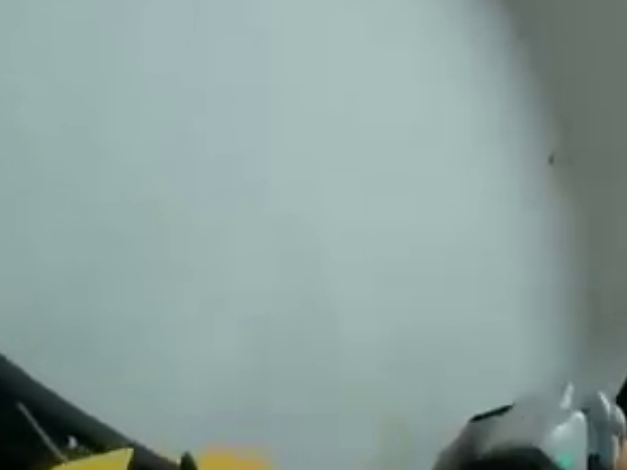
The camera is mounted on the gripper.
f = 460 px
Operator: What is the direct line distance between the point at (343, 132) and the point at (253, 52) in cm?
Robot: 22.9 cm
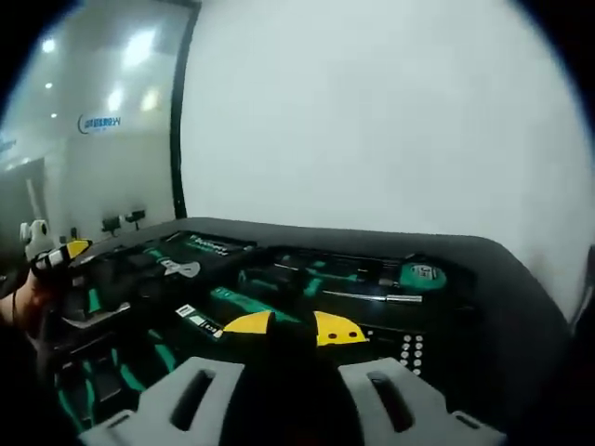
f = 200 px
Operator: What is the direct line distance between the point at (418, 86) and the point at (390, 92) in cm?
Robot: 8.1 cm
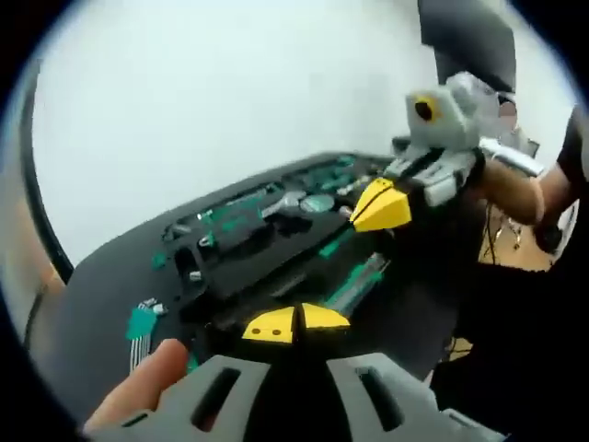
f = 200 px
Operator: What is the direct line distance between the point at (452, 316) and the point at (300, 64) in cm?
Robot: 91.5 cm
